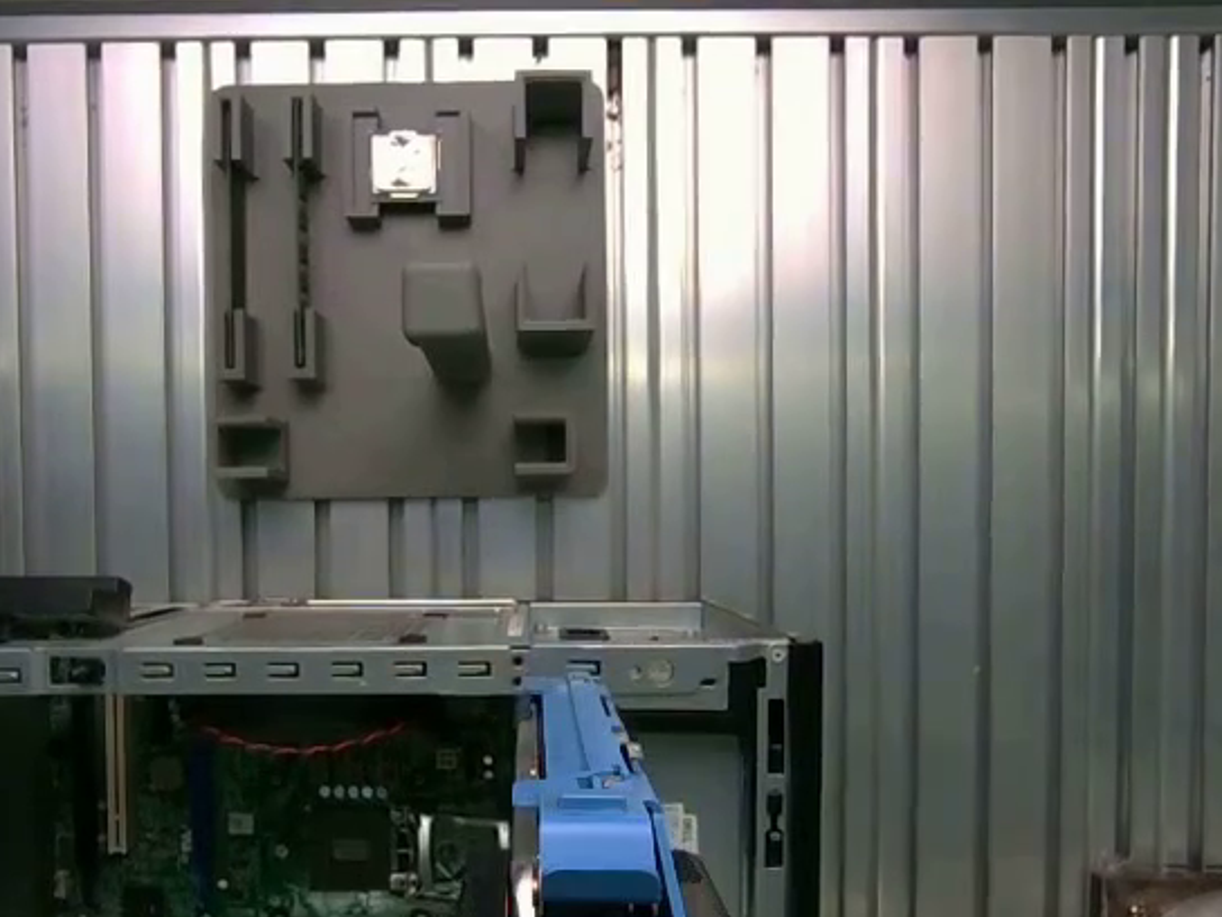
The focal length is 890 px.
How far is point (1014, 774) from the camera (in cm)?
48.4
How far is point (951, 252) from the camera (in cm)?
47.7
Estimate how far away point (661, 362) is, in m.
0.478
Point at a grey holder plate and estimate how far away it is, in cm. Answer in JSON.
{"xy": [407, 291], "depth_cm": 33.1}
